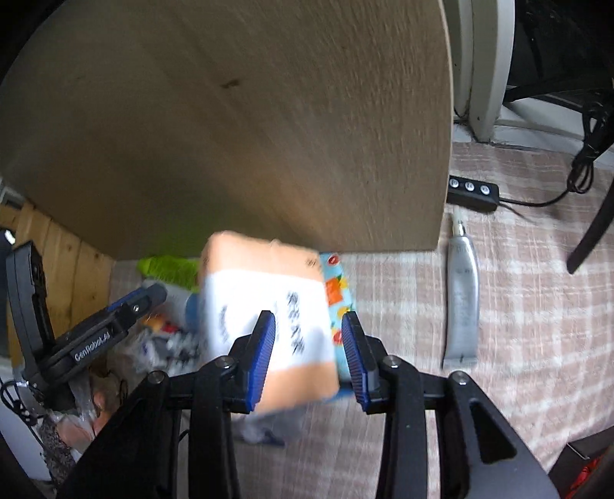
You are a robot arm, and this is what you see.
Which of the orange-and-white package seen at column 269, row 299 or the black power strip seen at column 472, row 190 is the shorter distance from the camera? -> orange-and-white package
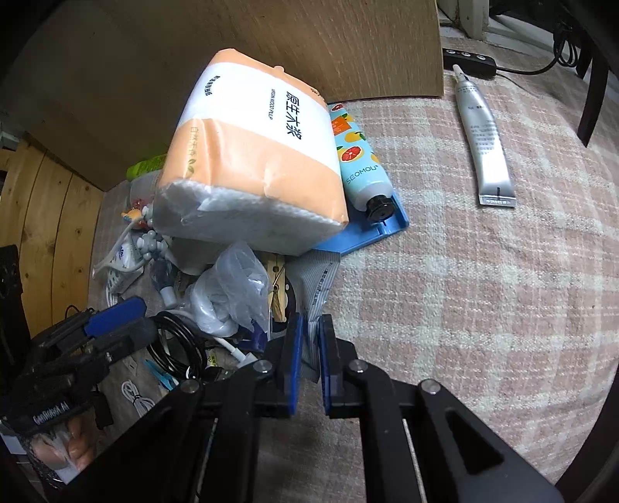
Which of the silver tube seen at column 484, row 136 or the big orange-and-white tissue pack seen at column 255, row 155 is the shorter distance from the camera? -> big orange-and-white tissue pack
